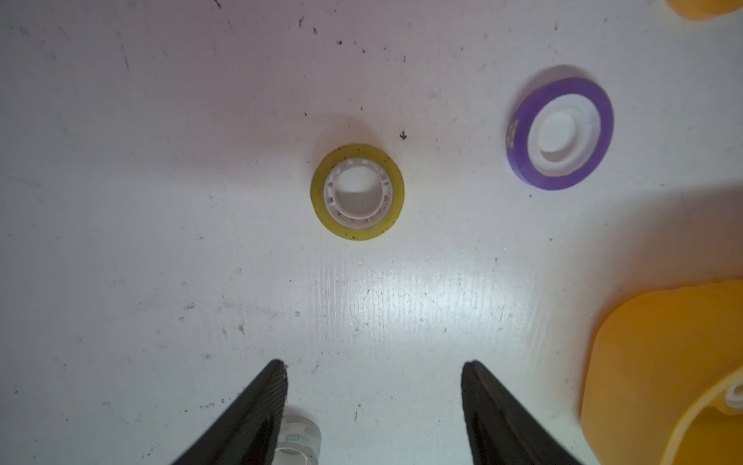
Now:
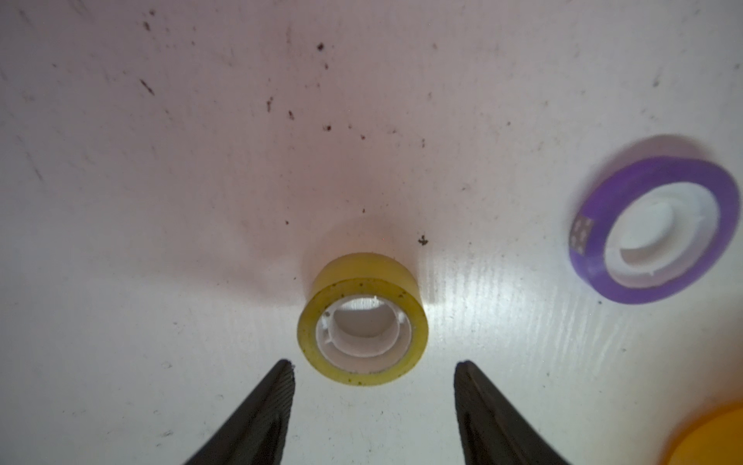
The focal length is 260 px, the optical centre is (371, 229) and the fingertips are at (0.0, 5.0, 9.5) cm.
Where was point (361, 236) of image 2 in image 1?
[358, 129]
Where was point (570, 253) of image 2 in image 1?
[507, 151]
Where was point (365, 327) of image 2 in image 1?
[358, 207]
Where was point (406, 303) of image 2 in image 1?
[390, 167]
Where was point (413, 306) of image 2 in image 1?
[394, 170]
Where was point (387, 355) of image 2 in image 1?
[374, 219]
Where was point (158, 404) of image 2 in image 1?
[186, 276]
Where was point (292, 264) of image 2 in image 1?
[306, 149]
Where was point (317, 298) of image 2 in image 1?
[326, 159]
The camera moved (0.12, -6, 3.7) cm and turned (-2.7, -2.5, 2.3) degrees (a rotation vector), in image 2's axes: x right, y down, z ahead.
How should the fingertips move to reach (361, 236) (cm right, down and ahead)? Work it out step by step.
In image 1: (358, 129)
Lens distortion: small
Without the rotation = (358, 129) rotated by (2.7, 2.5, -2.3) degrees = (365, 115)
Parallax in y = 115 − 236 = -121 px
Pixels from centre = 115 − 229 = -114 px
Depth = (focal length × move down − pixels from centre × move ahead) / parallax = (260 × (-6) − (-114) × 3.7) / (-121) = (-1560 − (-421.8)) / (-121) = -1138.2 / (-121) = 9.4 cm
Right of the camera = (x − centre x) × depth / focal length = (361 − 371) × 9.4 / 260 = -0.4 cm
Down from the camera = (y − centre y) × depth / focal length = (236 − 229) × 9.4 / 260 = 0.3 cm
Offset = (right, down, depth) − fingertips = (-0.4, 0.3, 9.4) − (0.0, 5.0, 9.5) = (-0.4, -4.7, -0.1) cm
Would closing now pinch that exact spot? no
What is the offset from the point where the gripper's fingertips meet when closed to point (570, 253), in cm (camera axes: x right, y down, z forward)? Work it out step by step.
In image 1: (507, 151)
Lens distortion: small, but non-square pixels can throw off triangulation
Estimated depth ≈ 10.5 cm
Right of the camera = (x − centre x) × depth / focal length = (570 − 371) × 10.5 / 260 = 8.0 cm
Down from the camera = (y − centre y) × depth / focal length = (253 − 229) × 10.5 / 260 = 1.0 cm
Offset = (right, down, depth) − fingertips = (8.0, 1.0, 10.5) − (0.0, 5.0, 9.5) = (8.0, -4.0, 1.0) cm
Would closing now pinch that exact spot? no
